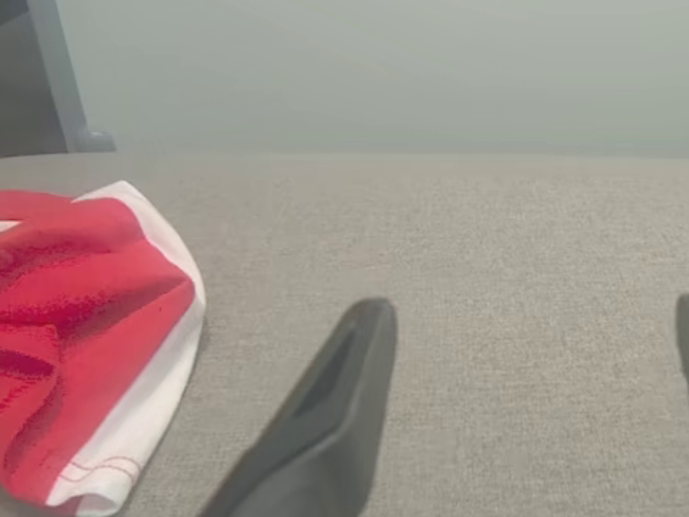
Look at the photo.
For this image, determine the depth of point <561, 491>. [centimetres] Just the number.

23.5

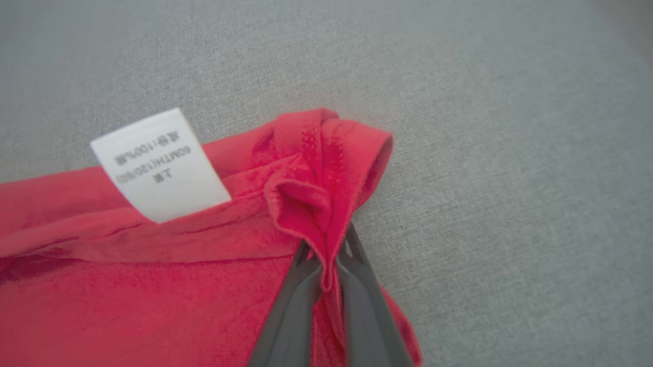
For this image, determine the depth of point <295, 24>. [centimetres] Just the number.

16.4

